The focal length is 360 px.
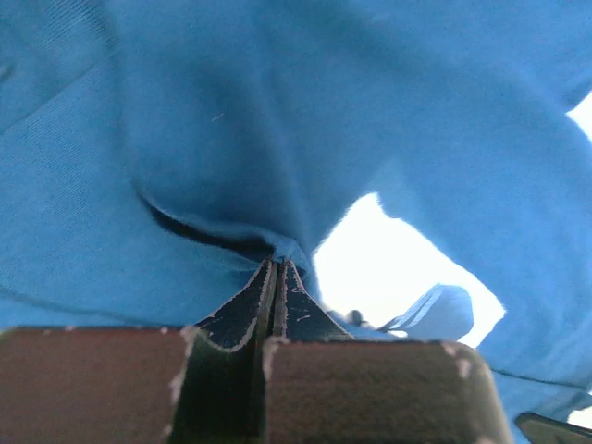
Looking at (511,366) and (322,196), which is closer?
(322,196)

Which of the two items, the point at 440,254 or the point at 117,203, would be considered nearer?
the point at 117,203

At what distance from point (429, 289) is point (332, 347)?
0.226 metres

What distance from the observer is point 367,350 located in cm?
3.3

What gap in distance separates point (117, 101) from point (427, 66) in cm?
13.2

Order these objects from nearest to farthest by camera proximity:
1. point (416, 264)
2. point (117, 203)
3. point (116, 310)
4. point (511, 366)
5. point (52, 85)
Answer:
point (52, 85)
point (117, 203)
point (116, 310)
point (416, 264)
point (511, 366)

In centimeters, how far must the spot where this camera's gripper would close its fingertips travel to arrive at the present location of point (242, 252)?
3.3

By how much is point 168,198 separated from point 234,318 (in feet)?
0.284

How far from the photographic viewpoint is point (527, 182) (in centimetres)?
22.3

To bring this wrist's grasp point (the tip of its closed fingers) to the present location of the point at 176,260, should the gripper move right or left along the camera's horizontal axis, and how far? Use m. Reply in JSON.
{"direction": "left", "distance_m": 0.050}

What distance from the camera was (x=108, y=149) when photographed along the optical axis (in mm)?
138

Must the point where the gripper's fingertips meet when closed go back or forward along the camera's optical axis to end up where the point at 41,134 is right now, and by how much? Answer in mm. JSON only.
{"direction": "back", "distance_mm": 21}

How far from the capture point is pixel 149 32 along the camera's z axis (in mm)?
124

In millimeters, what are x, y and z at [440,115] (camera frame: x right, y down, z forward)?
(72, -54, 178)

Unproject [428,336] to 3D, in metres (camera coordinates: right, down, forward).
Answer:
(0.097, 0.081, 0.262)

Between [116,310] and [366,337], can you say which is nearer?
[116,310]

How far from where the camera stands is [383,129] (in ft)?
0.565

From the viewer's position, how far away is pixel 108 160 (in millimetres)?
140

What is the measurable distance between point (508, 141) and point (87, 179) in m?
0.212

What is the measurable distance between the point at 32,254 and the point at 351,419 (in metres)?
0.161

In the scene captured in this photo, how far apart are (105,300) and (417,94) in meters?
0.174

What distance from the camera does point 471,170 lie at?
0.665 ft

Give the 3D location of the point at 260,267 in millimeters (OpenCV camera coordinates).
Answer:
(-13, 16, 133)

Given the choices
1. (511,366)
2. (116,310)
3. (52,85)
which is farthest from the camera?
(511,366)

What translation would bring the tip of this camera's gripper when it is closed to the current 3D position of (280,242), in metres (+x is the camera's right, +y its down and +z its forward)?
(-0.001, -0.009, 0.027)

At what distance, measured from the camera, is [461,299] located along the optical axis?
255 mm

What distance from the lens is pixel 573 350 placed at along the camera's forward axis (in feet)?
1.172
